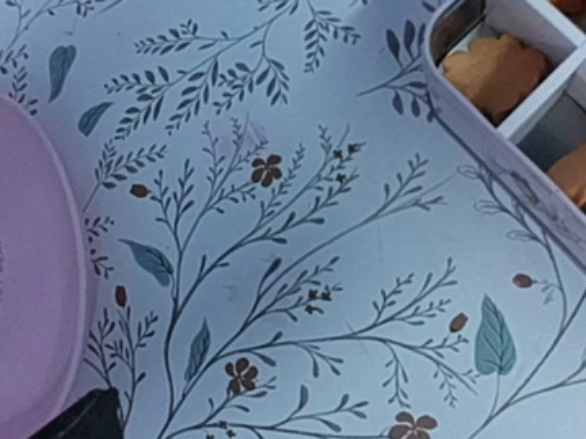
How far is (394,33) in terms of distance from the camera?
0.753ft

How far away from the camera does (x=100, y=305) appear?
0.851 feet

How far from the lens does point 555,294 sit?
0.672 ft

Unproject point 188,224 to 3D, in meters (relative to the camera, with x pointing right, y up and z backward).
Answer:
(-0.047, -0.003, -0.249)

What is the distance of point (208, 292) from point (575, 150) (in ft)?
0.54

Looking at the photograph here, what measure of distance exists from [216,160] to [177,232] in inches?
1.46

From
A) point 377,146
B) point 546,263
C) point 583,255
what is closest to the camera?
point 583,255

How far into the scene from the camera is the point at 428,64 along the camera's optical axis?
16.9 cm

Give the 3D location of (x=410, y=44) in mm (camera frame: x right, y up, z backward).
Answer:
(50, 75, -227)

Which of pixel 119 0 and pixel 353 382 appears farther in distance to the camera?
pixel 119 0

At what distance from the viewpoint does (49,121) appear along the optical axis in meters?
0.28

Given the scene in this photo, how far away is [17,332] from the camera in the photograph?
0.875ft

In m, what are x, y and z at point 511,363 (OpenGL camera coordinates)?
(0.086, -0.060, -0.208)

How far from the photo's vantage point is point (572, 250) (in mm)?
200

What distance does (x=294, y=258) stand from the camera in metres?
0.23

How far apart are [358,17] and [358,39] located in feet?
0.04

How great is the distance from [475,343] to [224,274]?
0.360ft

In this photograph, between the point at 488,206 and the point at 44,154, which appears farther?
the point at 44,154

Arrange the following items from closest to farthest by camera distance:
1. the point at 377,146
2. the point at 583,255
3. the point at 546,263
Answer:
the point at 583,255 → the point at 546,263 → the point at 377,146

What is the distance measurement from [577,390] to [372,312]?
91 millimetres

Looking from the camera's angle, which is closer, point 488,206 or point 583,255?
point 583,255

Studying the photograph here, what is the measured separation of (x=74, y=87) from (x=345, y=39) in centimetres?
14.4

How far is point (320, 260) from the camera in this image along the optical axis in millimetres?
231
